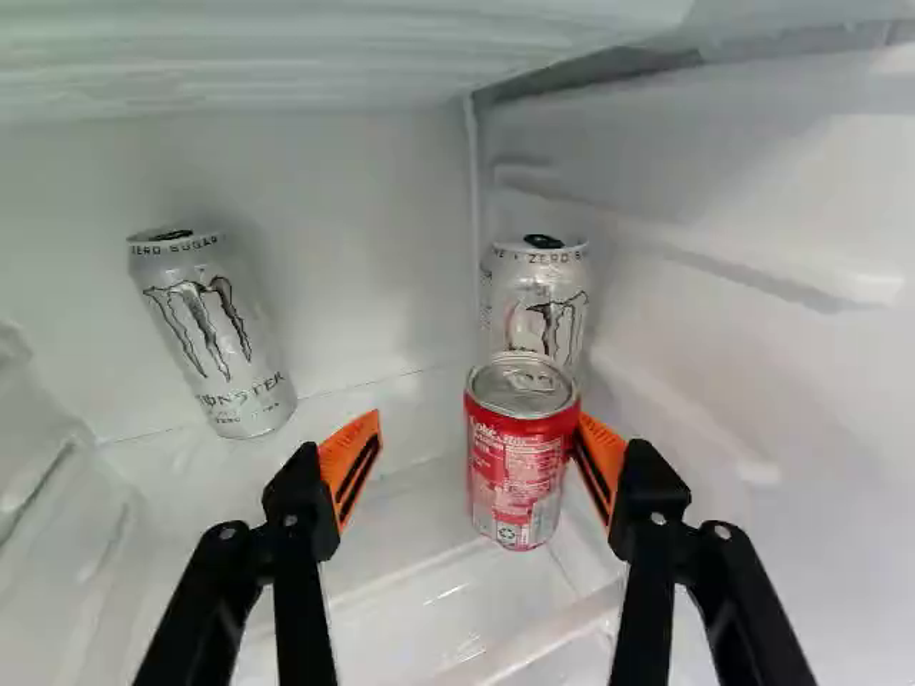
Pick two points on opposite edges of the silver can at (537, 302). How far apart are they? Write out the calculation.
Actual size ≈ 5.9 cm
Edges: (481, 294), (587, 310)
Apparent size = √((587 − 481)² + (310 − 294)²) = 107 px
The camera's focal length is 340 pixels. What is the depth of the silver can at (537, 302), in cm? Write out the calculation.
Distance = focal length × actual size / apparent size = 340 × 5.9 / 107 = 18.7 cm
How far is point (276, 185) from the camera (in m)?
0.253
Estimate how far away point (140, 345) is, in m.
0.266
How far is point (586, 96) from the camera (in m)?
0.187
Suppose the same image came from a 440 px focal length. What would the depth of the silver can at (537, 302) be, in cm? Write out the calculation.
Distance = focal length × actual size / apparent size = 440 × 5.9 / 107 = 24.3 cm
